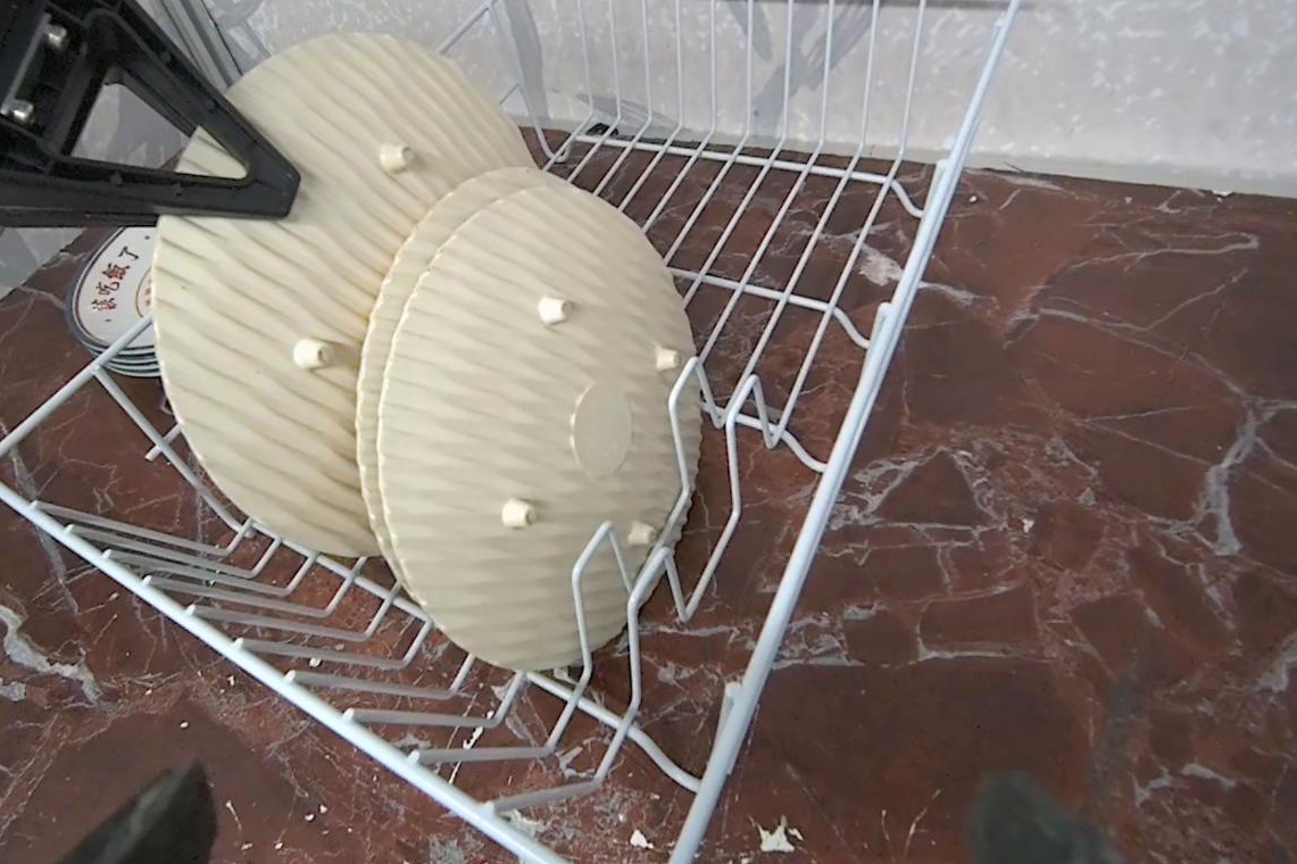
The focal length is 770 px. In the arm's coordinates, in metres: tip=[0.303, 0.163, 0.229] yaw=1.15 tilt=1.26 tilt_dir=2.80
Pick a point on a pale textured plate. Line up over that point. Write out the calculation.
Pale textured plate: pixel (263, 290)
Where the gripper would land: below the image
Error right in the image ≈ -0.112 m
Error up in the image ≈ 0.154 m
Image right, in the arm's axes = (cos(yaw), sin(yaw)) = (cos(1.15), sin(1.15)) = (0.408, 0.913)
Image up, in the arm's axes = (-sin(yaw), cos(yaw)) = (-0.913, 0.408)
Move = error right × image right + error up × image up = -0.112 × (0.408, 0.913) + 0.154 × (-0.913, 0.408) = (-0.186, -0.039) m
Goal = tip + move = (0.303, 0.163) + (-0.186, -0.039) = (0.117, 0.124) m
Length of the move = √((-0.186)² + (-0.039)²) = 0.190 m
Lined up already (within 0.02 m)? 0.190 ≥ 0.02, so no
